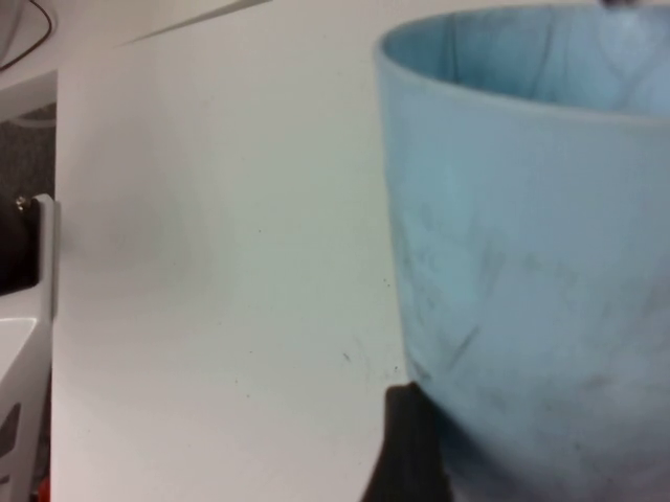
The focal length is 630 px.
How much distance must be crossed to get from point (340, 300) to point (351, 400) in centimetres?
6.9

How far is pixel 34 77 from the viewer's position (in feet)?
2.135

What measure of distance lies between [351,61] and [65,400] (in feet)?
1.147

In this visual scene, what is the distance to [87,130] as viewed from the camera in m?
0.573

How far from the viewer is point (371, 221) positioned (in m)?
0.445

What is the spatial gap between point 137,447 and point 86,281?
0.144 m

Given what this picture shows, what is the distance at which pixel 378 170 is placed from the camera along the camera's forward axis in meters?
0.470

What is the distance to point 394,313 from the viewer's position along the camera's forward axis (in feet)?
1.314

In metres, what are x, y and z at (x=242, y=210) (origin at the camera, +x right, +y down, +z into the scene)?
(-0.064, -0.036, 0.479)

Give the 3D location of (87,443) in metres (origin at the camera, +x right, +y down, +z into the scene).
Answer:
(-0.150, 0.117, 0.400)

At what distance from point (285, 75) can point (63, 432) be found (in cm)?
33.4

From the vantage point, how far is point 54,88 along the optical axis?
2.165 ft

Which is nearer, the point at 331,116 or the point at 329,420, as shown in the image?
the point at 329,420

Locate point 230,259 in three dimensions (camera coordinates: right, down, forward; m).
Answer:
(-0.069, 0.001, 0.456)

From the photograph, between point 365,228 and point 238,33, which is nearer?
point 365,228

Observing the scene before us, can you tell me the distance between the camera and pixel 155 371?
16.45 inches

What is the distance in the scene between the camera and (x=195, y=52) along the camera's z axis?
1.964 feet

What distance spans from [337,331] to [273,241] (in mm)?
91

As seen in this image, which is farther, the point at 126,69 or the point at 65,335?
the point at 126,69

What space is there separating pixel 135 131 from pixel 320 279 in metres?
0.245

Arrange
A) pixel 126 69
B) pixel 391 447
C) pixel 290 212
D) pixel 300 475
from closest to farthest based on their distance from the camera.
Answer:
pixel 391 447 < pixel 300 475 < pixel 290 212 < pixel 126 69

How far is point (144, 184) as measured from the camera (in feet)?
1.703

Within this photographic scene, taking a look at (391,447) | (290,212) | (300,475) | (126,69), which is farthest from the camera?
(126,69)
